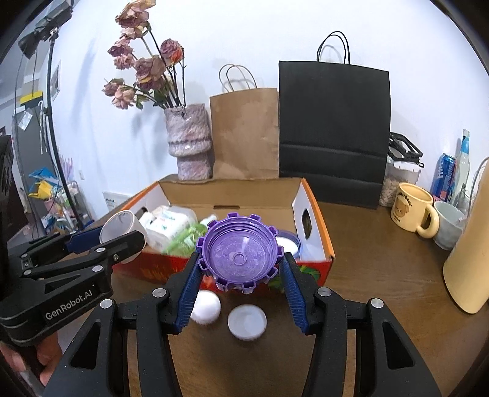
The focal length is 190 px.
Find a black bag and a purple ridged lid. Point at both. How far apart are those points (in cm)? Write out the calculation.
Black bag: at (335, 108), depth ≈ 31.4 cm
Purple ridged lid: at (240, 250), depth ≈ 11.7 cm
Gap across the image ≈ 30.2 cm
Depth gap = 31.4 - 11.7 = 19.7 cm
Total distance = √(gap across the image² + depth gap²) = √(30.2² + 19.7²) = 36.1 cm
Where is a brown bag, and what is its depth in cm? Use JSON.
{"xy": [245, 117], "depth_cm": 44.3}
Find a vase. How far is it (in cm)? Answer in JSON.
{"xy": [187, 126], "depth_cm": 45.7}
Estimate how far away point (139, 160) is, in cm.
74.2
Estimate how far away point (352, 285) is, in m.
0.207
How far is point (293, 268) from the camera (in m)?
0.094
